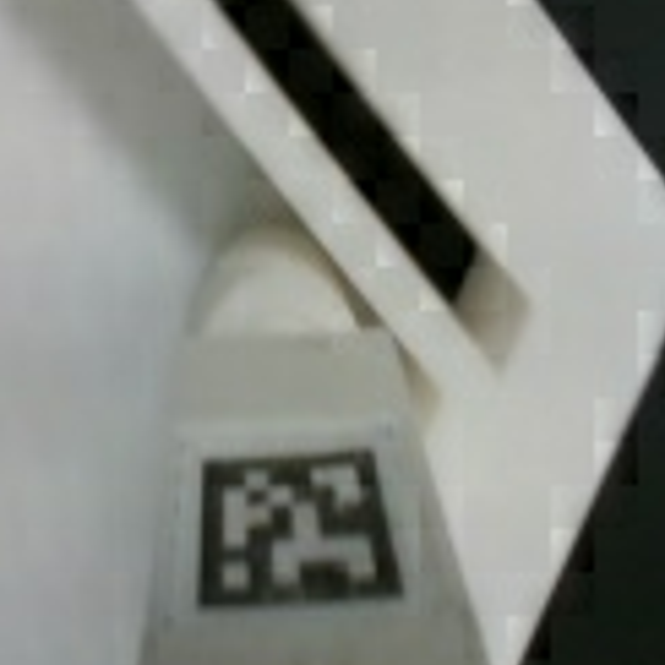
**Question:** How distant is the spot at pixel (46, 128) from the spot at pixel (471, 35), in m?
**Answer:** 0.075

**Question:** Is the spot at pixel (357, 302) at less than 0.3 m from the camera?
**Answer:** yes

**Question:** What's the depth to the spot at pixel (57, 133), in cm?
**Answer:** 15.2

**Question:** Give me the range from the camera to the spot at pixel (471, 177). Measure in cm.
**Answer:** 13.7

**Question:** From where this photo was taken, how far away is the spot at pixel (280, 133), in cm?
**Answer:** 13.1

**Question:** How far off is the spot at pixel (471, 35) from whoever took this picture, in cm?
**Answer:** 13.3

